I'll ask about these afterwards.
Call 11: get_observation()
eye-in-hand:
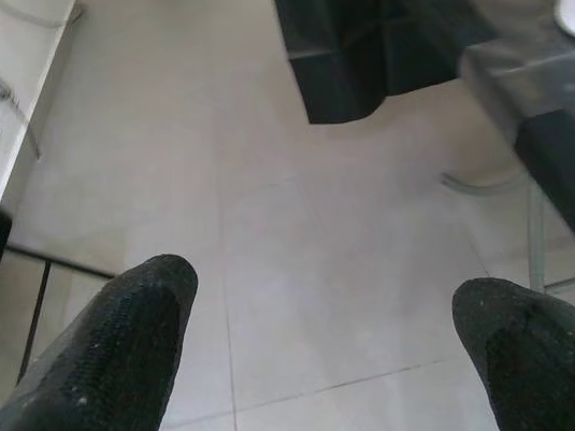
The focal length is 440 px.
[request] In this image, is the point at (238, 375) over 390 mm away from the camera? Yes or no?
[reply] yes
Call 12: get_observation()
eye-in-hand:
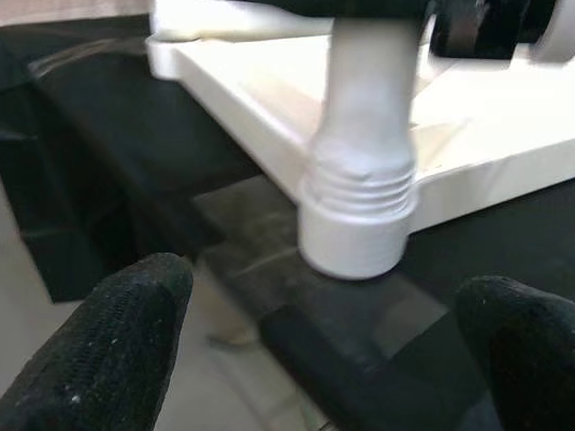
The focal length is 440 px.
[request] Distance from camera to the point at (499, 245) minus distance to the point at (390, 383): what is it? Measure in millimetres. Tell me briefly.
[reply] 72 mm farther.
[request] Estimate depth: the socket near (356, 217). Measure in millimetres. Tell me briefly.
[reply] Its depth is about 206 mm.
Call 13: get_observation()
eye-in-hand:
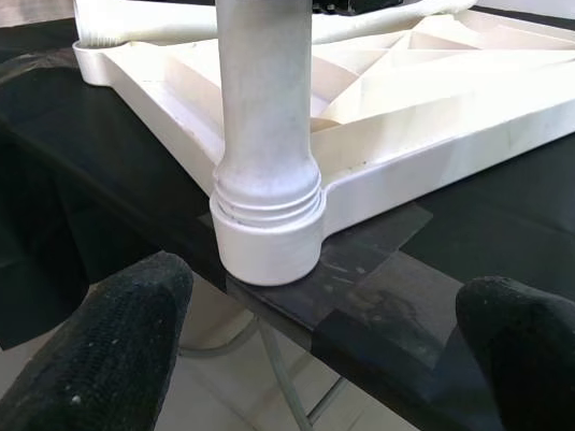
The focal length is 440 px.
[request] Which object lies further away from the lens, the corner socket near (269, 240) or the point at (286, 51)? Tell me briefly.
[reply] The corner socket near (269, 240) is the more distant one.
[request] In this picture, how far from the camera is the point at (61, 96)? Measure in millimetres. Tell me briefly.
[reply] 426 mm or so.
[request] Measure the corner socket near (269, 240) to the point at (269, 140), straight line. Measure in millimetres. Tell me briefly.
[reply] Straight line: 50 mm.
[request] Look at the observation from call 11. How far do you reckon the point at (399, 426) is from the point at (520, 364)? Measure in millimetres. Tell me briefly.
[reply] roughly 790 mm
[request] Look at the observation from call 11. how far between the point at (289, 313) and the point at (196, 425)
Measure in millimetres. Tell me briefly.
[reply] Around 280 mm, point to point.
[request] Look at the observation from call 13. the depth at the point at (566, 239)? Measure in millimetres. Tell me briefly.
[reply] The depth is 252 mm.
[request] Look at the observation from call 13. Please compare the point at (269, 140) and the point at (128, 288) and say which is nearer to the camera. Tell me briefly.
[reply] Should be the point at (128, 288).
